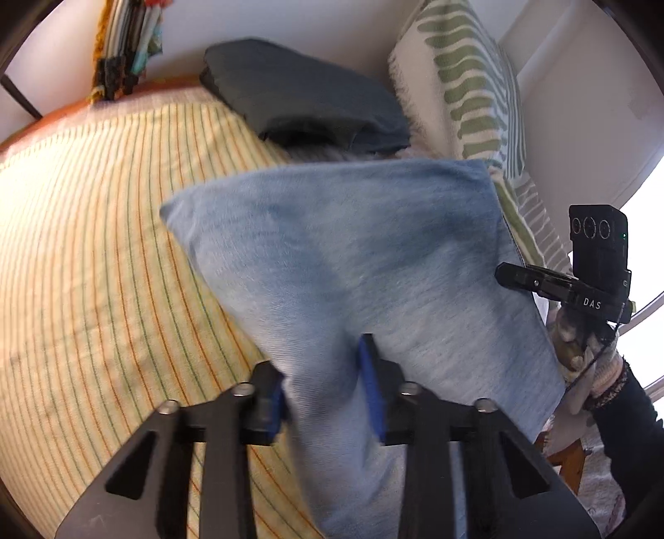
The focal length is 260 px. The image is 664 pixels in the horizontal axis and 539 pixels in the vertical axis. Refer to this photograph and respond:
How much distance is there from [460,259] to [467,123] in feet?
1.470

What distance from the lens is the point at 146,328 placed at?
0.125 meters

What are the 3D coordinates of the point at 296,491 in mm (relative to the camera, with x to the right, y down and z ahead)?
(-18, 120, 104)

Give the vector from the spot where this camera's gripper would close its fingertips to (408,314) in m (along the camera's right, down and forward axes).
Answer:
(0.049, -0.009, 0.023)

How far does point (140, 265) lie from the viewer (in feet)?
0.464

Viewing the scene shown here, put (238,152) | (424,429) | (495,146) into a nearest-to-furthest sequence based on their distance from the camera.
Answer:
1. (424,429)
2. (238,152)
3. (495,146)

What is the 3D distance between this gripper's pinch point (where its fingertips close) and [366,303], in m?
0.032

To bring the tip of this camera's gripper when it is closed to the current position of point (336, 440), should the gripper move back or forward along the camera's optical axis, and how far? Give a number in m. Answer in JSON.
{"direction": "back", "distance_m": 0.027}

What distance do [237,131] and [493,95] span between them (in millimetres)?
564

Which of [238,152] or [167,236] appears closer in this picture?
[167,236]

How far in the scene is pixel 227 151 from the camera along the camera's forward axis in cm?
20.2

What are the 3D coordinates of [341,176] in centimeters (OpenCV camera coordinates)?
(0.8, -6.5, 16.5)

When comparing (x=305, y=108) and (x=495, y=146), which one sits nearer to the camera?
(x=305, y=108)

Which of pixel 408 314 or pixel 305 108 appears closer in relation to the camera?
pixel 408 314

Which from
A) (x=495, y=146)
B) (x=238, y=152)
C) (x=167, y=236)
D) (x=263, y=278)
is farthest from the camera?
(x=495, y=146)

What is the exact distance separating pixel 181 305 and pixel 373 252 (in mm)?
122

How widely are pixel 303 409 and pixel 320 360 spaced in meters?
0.023

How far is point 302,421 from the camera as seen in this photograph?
0.324ft

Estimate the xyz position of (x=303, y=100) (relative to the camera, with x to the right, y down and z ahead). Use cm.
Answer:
(-2.7, -18.1, 22.6)

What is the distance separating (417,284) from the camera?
6.39 inches

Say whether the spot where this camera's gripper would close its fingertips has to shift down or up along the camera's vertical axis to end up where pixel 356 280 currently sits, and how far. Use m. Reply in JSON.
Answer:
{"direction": "up", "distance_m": 0.031}

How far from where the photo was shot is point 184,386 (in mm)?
117

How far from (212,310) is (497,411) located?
151 millimetres

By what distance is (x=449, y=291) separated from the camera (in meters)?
0.168

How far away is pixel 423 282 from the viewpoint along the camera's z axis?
0.538 feet

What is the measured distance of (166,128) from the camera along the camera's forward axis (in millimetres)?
196

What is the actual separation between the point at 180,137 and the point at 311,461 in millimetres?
275
